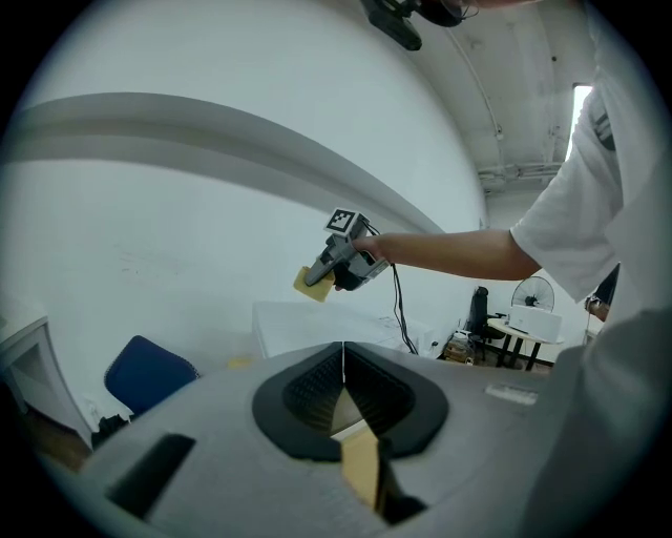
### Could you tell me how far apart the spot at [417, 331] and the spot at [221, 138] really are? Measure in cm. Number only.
86.6

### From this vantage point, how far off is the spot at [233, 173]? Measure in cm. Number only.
42.4

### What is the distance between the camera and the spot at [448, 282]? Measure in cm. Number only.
162.5

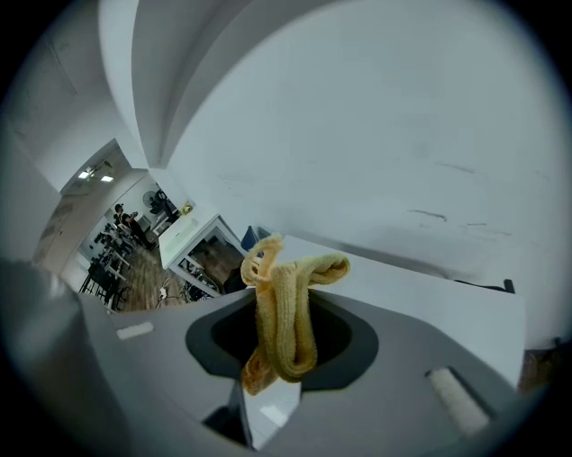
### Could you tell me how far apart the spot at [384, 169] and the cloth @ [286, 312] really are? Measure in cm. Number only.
24.9

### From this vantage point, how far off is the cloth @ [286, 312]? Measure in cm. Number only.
8.0

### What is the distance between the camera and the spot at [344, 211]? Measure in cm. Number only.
30.8

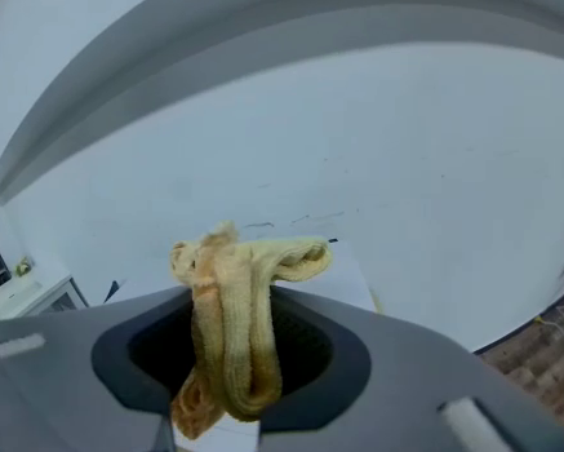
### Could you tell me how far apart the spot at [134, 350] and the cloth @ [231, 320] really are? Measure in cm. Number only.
4.4

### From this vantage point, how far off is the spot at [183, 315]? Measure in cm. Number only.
8.0

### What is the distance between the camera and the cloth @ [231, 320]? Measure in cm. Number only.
8.7

